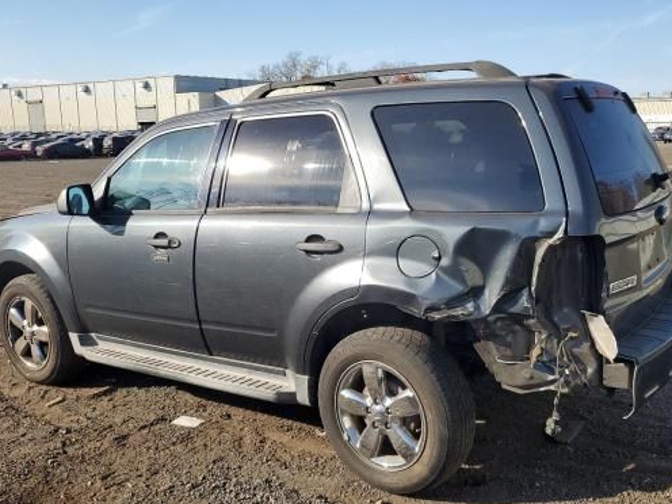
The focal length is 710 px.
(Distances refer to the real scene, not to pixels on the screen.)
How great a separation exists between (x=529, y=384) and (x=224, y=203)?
75.7 inches

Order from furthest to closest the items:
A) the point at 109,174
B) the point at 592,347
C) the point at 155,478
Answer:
the point at 109,174, the point at 155,478, the point at 592,347

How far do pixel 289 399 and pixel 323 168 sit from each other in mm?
1223

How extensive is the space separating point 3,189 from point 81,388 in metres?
19.0

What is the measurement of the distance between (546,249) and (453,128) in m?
0.76

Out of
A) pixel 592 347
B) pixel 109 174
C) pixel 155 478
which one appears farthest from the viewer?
pixel 109 174

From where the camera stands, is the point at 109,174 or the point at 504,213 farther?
the point at 109,174

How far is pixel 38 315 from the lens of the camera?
495 centimetres

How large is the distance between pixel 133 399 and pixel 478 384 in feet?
7.46

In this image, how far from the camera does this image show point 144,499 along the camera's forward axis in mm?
3365

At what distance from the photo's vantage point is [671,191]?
158 inches

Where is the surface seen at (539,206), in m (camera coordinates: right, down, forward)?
(0.88, -0.20, 3.06)

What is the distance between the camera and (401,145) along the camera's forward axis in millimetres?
3461

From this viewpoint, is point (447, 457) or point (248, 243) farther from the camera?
point (248, 243)

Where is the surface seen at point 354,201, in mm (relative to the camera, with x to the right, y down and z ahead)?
(90, -249, 3491)

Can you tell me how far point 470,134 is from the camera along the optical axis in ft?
10.8

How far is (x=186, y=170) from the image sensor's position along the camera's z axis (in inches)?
167

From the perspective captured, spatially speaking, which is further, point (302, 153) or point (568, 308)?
point (302, 153)

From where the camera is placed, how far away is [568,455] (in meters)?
3.73

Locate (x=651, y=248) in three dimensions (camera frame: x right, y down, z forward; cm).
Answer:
(160, -2, 359)

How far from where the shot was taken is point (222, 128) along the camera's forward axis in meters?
4.11

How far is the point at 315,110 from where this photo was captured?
3735 mm

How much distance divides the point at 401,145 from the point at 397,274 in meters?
0.66
